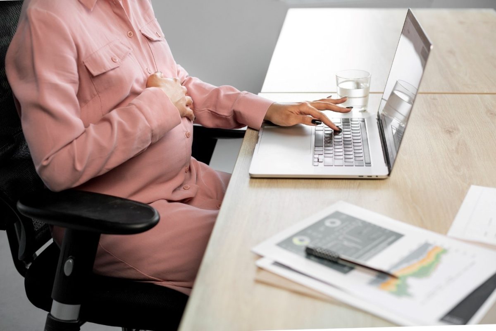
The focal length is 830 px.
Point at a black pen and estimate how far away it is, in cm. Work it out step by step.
Pixel: (340, 259)
Edge pixels: (305, 248), (397, 277)
Apparent size = √((397 - 305)² + (277 - 248)²) = 96 px
True size ≈ 13.8 cm
Distance from the camera = focal length × true size / apparent size = 830 × 13.8 / 96 = 119.3 cm
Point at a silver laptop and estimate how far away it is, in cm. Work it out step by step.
Pixel: (358, 129)
Edge pixels: (251, 176), (431, 47)
Apparent size = √((431 - 251)² + (176 - 47)²) = 221 px
True size ≈ 40.2 cm
Distance from the camera = focal length × true size / apparent size = 830 × 40.2 / 221 = 151.0 cm
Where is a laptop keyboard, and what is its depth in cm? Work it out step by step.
Pixel: (342, 144)
Edge pixels: (314, 148), (367, 141)
Apparent size = √((367 - 314)² + (148 - 141)²) = 53 px
True size ≈ 9.9 cm
Distance from the camera = focal length × true size / apparent size = 830 × 9.9 / 53 = 155.0 cm
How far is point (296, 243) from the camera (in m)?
1.227
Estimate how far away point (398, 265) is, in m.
1.170
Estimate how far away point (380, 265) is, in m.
1.172
